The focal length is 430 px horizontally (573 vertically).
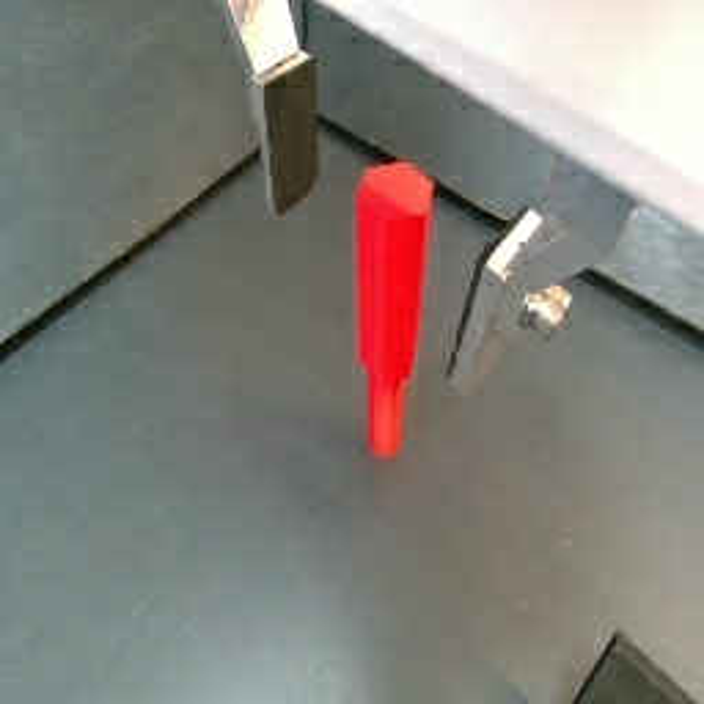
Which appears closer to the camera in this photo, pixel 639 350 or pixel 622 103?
pixel 622 103

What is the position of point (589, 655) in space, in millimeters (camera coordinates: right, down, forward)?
(88, 81, 152)

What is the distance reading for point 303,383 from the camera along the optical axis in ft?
0.708

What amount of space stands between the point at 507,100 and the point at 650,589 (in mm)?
161

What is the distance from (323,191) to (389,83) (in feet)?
0.234

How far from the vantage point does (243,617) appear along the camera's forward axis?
163 millimetres

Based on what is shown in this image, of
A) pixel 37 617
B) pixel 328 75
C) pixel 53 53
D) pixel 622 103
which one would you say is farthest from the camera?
pixel 328 75

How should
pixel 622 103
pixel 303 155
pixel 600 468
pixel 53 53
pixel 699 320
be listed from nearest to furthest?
1. pixel 622 103
2. pixel 303 155
3. pixel 600 468
4. pixel 699 320
5. pixel 53 53

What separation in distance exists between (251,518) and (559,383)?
0.502ft

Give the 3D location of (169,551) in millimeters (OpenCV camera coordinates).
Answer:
(-72, 61, 176)

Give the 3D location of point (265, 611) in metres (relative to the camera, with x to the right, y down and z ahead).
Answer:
(-0.030, 0.074, 0.164)

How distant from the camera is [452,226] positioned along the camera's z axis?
27.1 cm

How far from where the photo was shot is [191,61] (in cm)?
28.5

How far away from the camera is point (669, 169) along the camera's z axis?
2.38 inches

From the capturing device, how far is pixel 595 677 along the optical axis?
0.122m

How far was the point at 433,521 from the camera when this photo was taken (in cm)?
17.9

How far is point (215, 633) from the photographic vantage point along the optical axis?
16.0 cm

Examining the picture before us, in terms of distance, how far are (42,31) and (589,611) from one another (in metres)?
0.343

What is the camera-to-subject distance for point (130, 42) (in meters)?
0.264

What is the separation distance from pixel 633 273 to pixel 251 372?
0.206 metres

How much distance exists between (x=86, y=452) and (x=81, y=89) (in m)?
0.162

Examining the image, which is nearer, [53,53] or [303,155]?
[303,155]

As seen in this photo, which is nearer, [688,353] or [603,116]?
[603,116]
